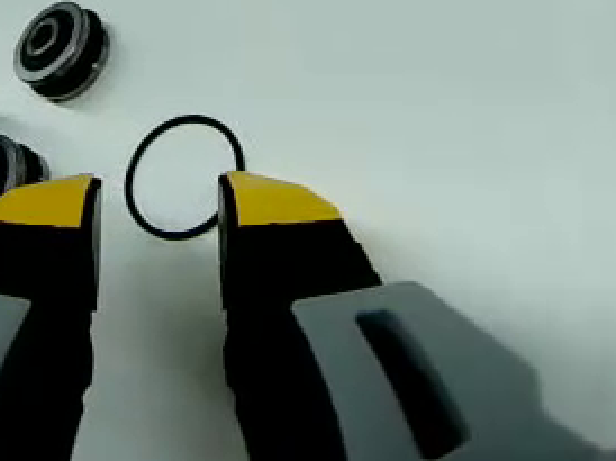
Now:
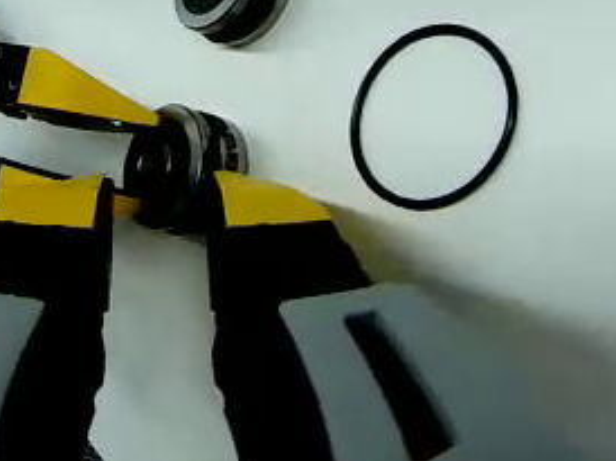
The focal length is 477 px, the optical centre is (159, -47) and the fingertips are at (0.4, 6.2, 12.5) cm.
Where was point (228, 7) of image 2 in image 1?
[53, 70]
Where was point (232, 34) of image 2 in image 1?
[53, 91]
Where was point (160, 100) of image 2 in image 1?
out of view
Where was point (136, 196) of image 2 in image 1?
out of view
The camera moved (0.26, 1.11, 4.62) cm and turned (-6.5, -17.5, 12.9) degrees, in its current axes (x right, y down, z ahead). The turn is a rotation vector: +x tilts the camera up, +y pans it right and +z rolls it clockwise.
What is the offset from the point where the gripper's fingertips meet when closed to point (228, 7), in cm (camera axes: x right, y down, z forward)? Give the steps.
Match in image 1: (53, 70)
Lens distortion: too large to triangulate
Depth ≈ 14.4 cm
Right of the camera = (x − centre x) × depth / focal length = (228 − 159) × 14.4 / 477 = 2.1 cm
Down from the camera = (y − centre y) × depth / focal length = (7 − (-47)) × 14.4 / 477 = 1.6 cm
Offset = (right, down, depth) − fingertips = (2.1, 1.6, 14.4) − (0.4, 6.2, 12.5) = (1.7, -4.6, 1.9) cm
Is that point where the fingertips would close? no
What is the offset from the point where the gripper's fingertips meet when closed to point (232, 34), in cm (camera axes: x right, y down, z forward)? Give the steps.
Match in image 1: (53, 91)
Lens distortion: small
Corrected for the turn = (53, 91) rotated by (6.5, 17.5, -12.9) degrees = (226, 36)
Parallax in x = 226 − 232 = -6 px, too small to triangulate
Depth ≈ 15.3 cm
Right of the camera = (x − centre x) × depth / focal length = (232 − 159) × 15.3 / 477 = 2.3 cm
Down from the camera = (y − centre y) × depth / focal length = (34 − (-47)) × 15.3 / 477 = 2.6 cm
Offset = (right, down, depth) − fingertips = (2.3, 2.6, 15.3) − (0.4, 6.2, 12.5) = (1.9, -3.6, 2.8) cm
Is that point where the fingertips would close? no
